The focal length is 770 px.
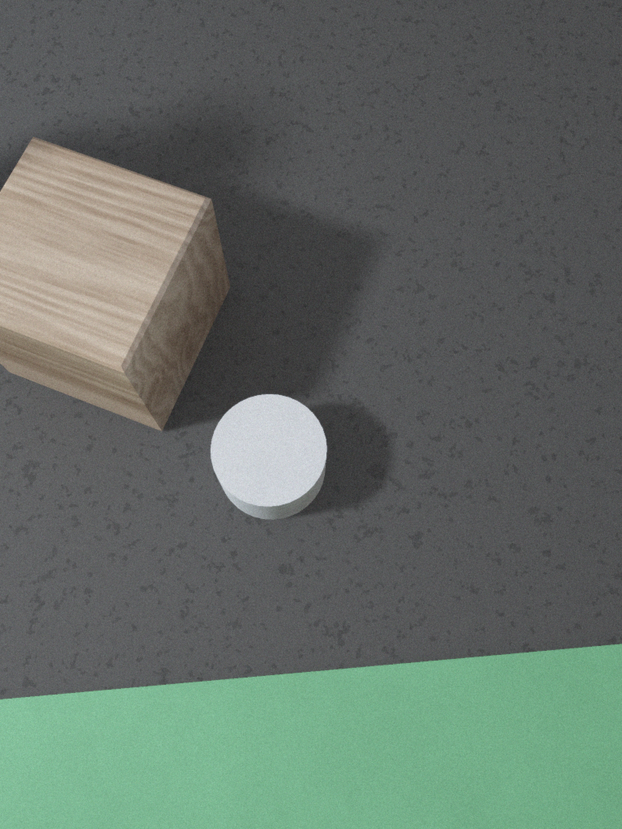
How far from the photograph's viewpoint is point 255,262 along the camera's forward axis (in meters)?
0.290

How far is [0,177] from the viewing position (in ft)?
0.989

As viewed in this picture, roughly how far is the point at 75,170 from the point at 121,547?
12.1 centimetres

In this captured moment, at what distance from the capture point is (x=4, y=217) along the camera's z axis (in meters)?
0.227

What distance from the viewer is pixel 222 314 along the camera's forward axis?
0.284 meters

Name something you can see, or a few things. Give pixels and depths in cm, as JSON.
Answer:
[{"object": "block", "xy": [105, 281], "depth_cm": 22.1}]

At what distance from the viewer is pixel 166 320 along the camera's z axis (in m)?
0.232

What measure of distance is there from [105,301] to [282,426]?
0.067 m

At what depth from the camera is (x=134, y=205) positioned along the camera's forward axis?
0.229 meters

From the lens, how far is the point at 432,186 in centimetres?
30.0

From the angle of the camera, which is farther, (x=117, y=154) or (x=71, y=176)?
(x=117, y=154)

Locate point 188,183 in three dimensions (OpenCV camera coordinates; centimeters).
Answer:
(-4.8, -9.0, 30.1)

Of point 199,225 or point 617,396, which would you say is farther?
point 617,396

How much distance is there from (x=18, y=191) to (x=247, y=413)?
9.6 centimetres

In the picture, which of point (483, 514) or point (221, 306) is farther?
point (221, 306)

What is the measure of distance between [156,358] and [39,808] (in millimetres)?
141

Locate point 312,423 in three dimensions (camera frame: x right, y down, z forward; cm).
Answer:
(0.0, 0.3, 24.6)

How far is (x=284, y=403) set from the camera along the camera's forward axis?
0.814 feet
